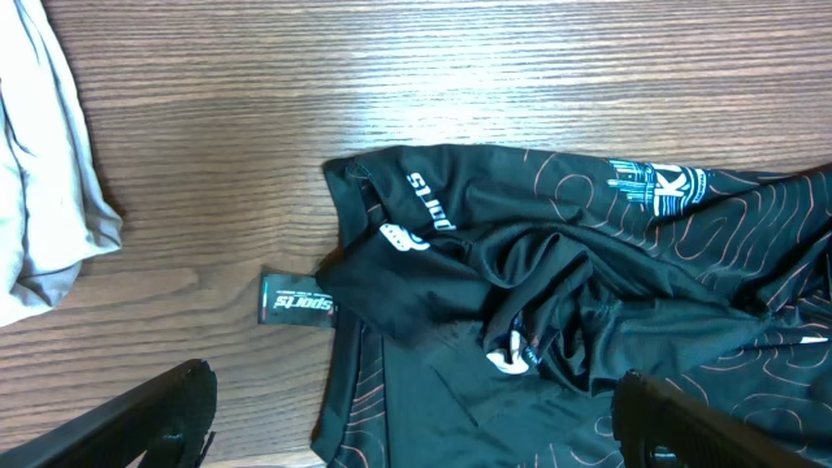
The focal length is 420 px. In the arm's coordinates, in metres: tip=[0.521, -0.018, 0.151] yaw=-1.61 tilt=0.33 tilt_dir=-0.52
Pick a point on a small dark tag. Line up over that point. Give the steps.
Small dark tag: pixel (295, 304)
Going straight down, the gripper lands at: (374, 254)
Error right in the picture ≈ -0.046 m
Error up in the picture ≈ -0.031 m
Picture right, in the arm's axes = (cos(yaw), sin(yaw)) = (cos(-1.61), sin(-1.61)) = (-0.039, -0.999)
Picture up, in the arm's axes = (-sin(yaw), cos(yaw)) = (0.999, -0.039)
Move = error right · picture right + error up · picture up = -0.046 · (-0.039, -0.999) + (-0.031) · (0.999, -0.039) = (-0.029, 0.047) m
New position = tip + move = (0.521, -0.018) + (-0.029, 0.047) = (0.492, 0.029) m
Distance to move = √((-0.029)² + 0.047²) = 0.055 m
Lined up to begin with (within 0.02 m)? 0.055 ≥ 0.02, so no
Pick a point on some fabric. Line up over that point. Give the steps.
Fabric: pixel (645, 265)
Going straight down, the gripper lands at: (374, 254)
Error right in the picture ≈ 0.165 m
Error up in the picture ≈ -0.010 m
Picture right, in the arm's axes = (cos(yaw), sin(yaw)) = (cos(-1.61), sin(-1.61)) = (-0.039, -0.999)
Picture up, in the arm's axes = (-sin(yaw), cos(yaw)) = (0.999, -0.039)
Move = error right · picture right + error up · picture up = 0.165 · (-0.039, -0.999) + (-0.010) · (0.999, -0.039) = (-0.016, -0.164) m
New position = tip + move = (0.521, -0.018) + (-0.016, -0.164) = (0.505, -0.182) m
Distance to move = √((-0.016)² + (-0.164)²) = 0.165 m
Lined up to begin with (within 0.02 m)? 0.165 ≥ 0.02, so no
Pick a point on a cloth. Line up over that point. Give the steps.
Cloth: pixel (59, 220)
Going straight down, the gripper lands at: (374, 254)
Error right in the picture ≈ -0.143 m
Error up in the picture ≈ 0.024 m
Picture right, in the arm's axes = (cos(yaw), sin(yaw)) = (cos(-1.61), sin(-1.61)) = (-0.039, -0.999)
Picture up, in the arm's axes = (-sin(yaw), cos(yaw)) = (0.999, -0.039)
Move = error right · picture right + error up · picture up = -0.143 · (-0.039, -0.999) + 0.024 · (0.999, -0.039) = (0.030, 0.142) m
New position = tip + move = (0.521, -0.018) + (0.030, 0.142) = (0.551, 0.124) m
Distance to move = √(0.030² + 0.142²) = 0.145 m
Lined up to begin with (within 0.02 m)? 0.145 ≥ 0.02, so no
